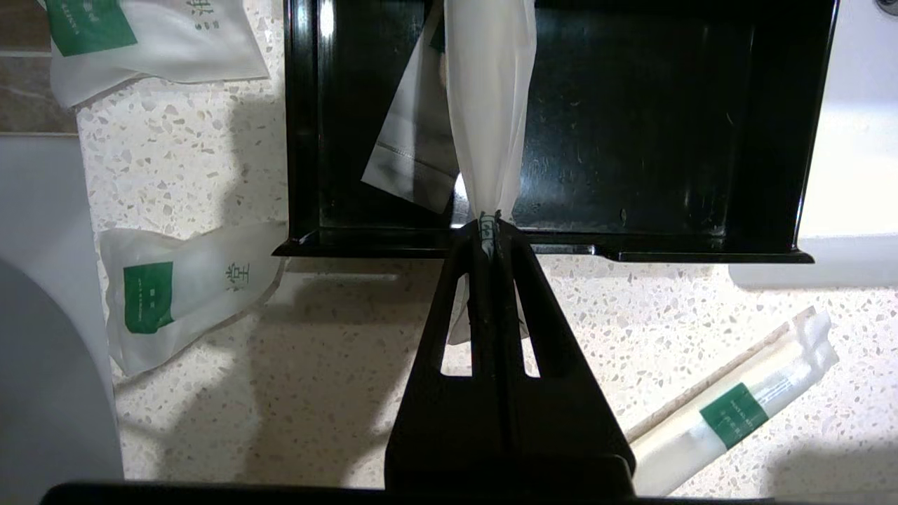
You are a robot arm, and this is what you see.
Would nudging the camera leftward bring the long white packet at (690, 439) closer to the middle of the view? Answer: No
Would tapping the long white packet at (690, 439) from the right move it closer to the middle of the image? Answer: Yes
